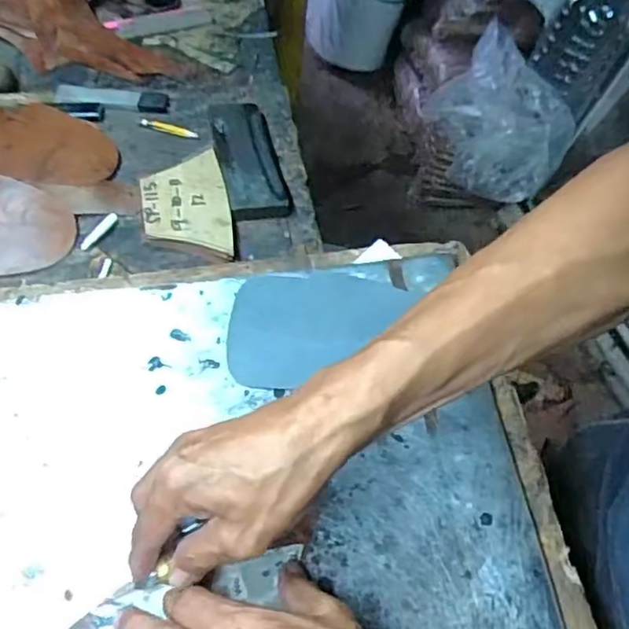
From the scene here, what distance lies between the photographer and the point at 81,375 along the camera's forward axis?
1.445 feet

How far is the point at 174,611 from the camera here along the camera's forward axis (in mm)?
329

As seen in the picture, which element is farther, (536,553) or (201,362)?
(201,362)

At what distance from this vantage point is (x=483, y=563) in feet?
1.24

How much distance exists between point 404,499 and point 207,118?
416 mm

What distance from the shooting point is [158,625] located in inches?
12.78

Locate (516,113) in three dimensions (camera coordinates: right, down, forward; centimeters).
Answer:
(50.6, -50.2, 156.0)

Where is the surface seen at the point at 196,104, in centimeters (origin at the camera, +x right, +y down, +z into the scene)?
(-12.0, -21.2, 63.3)

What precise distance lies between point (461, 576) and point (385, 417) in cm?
13.9

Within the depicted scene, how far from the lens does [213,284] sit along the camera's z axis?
1.579 feet

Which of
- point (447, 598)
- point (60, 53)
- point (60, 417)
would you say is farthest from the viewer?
point (60, 53)

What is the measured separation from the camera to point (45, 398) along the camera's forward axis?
43.1 cm

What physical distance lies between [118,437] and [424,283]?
248 mm

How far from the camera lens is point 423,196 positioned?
1787mm

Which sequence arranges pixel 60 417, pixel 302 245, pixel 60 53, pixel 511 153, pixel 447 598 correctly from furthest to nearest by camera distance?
pixel 511 153, pixel 60 53, pixel 302 245, pixel 60 417, pixel 447 598

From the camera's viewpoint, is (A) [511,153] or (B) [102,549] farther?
(A) [511,153]

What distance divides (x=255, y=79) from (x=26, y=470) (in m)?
0.48

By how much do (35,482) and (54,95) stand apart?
407 mm

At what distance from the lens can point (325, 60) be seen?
2079mm

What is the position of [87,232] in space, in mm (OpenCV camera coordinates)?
(-197, -71, 542)

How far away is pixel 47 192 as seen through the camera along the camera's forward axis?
541mm

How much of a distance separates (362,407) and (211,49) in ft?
1.91

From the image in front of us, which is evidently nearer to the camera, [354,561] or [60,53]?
[354,561]
